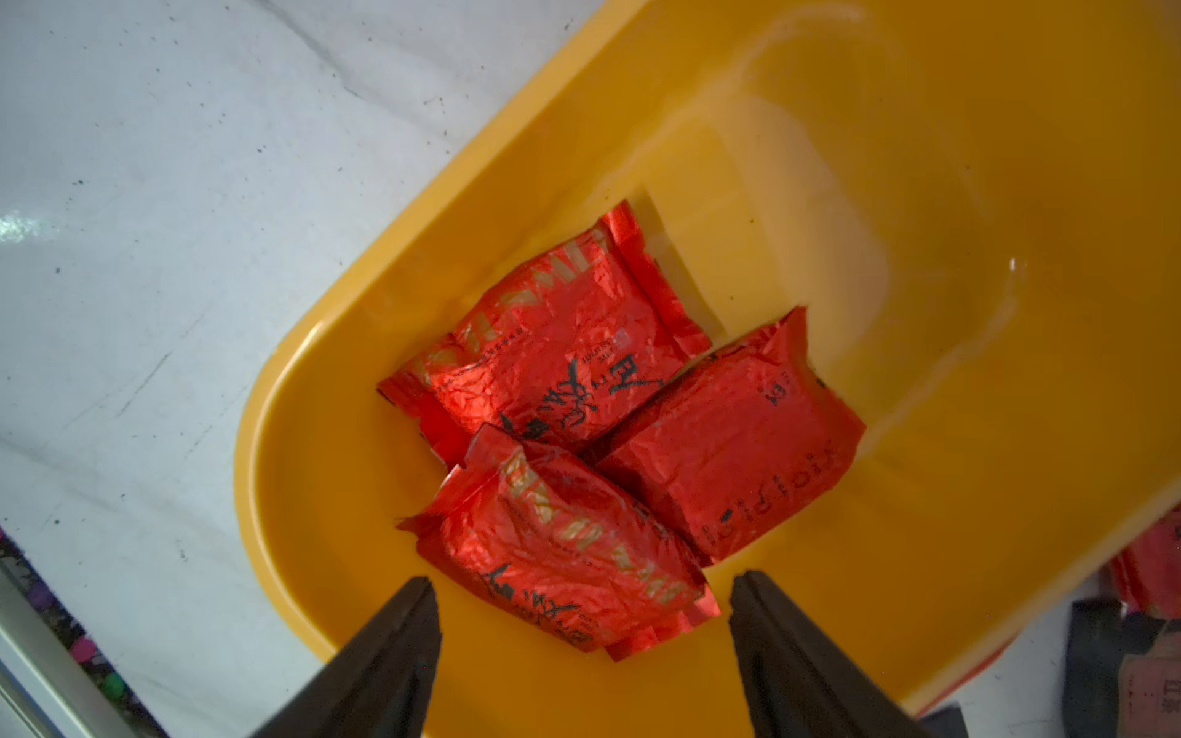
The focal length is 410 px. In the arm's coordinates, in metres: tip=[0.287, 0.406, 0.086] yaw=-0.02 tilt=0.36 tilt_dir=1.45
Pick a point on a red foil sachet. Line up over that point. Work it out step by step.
Red foil sachet: pixel (735, 447)
Spot straight below the gripper: (582, 540)
Gap right in the image ≈ 0.052 m
Gap up in the image ≈ 0.019 m
Image right, in the arm's axes = (cos(yaw), sin(yaw)) = (cos(-0.02), sin(-0.02)) = (1.000, -0.020)
Image up, in the arm's axes = (-sin(yaw), cos(yaw)) = (0.020, 1.000)
Move = gap right * image right + gap up * image up = 0.052 * (1.000, -0.020) + 0.019 * (0.020, 1.000) = (0.052, 0.018) m
Goal = tip + move = (0.287, 0.406) + (0.052, 0.018) = (0.339, 0.424) m
Distance to move = sqrt(0.052^2 + 0.018^2) = 0.055 m
Lined up to begin with (within 0.02 m)? 0.055 >= 0.02, so no
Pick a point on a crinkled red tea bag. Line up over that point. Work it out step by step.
Crinkled red tea bag: pixel (572, 342)
Spot straight below the gripper: (582, 540)
Gap right in the image ≈ -0.003 m
Gap up in the image ≈ 0.052 m
Image right, in the arm's axes = (cos(yaw), sin(yaw)) = (cos(-0.02), sin(-0.02)) = (1.000, -0.020)
Image up, in the arm's axes = (-sin(yaw), cos(yaw)) = (0.020, 1.000)
Move = gap right * image right + gap up * image up = -0.003 * (1.000, -0.020) + 0.052 * (0.020, 1.000) = (-0.002, 0.052) m
Goal = tip + move = (0.287, 0.406) + (-0.002, 0.052) = (0.285, 0.458) m
Distance to move = sqrt((-0.002)^2 + 0.052^2) = 0.052 m
Lined up to begin with (within 0.02 m)? 0.052 >= 0.02, so no
